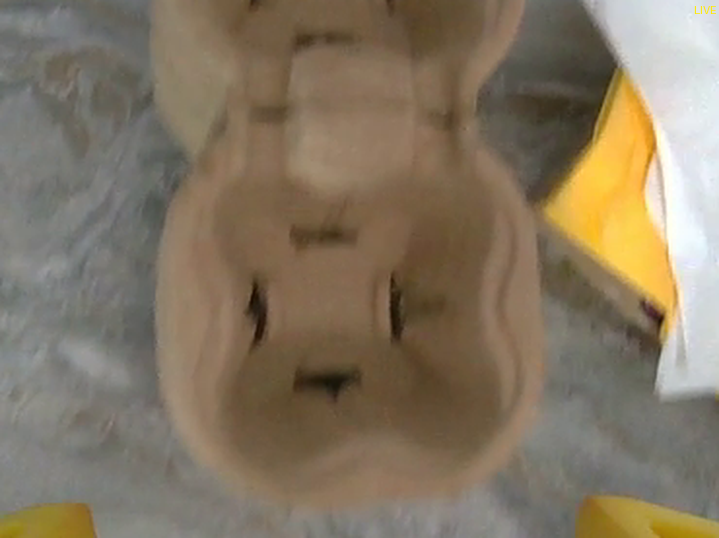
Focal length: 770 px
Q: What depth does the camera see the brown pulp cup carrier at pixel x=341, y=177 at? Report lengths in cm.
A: 21.3
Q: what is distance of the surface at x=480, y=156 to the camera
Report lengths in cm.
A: 22.0
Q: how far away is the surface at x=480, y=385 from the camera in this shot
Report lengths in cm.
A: 22.4
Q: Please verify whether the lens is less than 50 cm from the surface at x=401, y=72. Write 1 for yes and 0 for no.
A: 1
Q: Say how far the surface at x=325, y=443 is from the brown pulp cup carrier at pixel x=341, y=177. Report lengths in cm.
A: 7.3
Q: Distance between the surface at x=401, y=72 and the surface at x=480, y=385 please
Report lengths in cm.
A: 9.3
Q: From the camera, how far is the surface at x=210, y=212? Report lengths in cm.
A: 19.7
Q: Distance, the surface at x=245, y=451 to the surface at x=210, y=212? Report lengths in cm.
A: 6.3
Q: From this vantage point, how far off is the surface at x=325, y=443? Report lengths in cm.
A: 20.8
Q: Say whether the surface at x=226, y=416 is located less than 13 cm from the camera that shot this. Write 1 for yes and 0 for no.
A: 0
